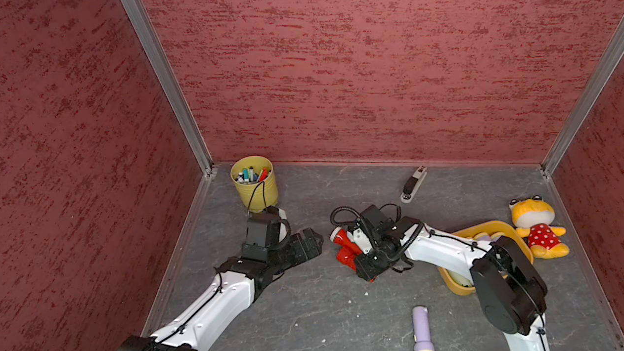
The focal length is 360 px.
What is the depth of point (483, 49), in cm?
93.8
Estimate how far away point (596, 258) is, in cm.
103.3
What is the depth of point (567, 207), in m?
1.180
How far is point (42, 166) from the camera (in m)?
0.627
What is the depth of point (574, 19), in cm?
88.7
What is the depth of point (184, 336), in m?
0.459
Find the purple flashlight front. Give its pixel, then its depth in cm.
(424, 349), 81.8 cm
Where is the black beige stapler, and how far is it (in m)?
(412, 185), 1.117 m
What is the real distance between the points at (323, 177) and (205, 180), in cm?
41.7
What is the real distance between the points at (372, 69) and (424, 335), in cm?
69.8
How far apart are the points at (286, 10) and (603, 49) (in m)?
0.828
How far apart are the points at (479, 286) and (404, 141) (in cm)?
71.6
